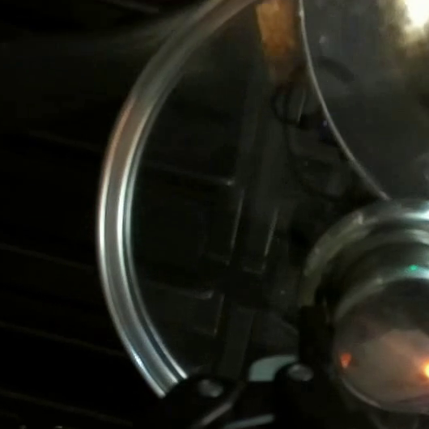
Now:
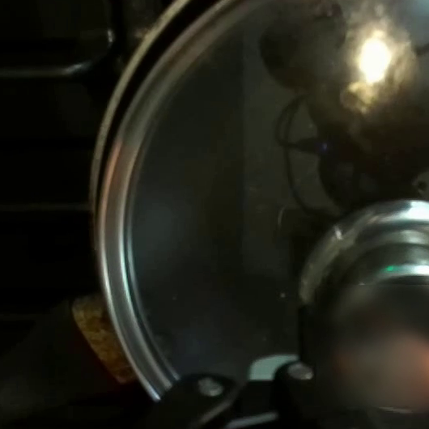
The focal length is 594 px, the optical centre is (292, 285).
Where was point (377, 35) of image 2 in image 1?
out of view
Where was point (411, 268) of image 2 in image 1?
moved
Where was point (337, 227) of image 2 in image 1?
moved
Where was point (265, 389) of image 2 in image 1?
on the gripper
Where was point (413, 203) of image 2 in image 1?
moved
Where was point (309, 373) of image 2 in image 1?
on the gripper
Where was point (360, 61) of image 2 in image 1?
out of view
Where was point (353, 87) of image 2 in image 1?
out of view
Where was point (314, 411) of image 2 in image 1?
on the gripper
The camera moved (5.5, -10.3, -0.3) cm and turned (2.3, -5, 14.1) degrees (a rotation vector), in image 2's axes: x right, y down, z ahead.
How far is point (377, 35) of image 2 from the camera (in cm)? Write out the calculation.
Match in image 1: out of view, so can't triangulate
Estimated depth: about 16.4 cm
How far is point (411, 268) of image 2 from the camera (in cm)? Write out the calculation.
Match in image 1: it moved, so can't triangulate
Estimated depth: about 14.8 cm
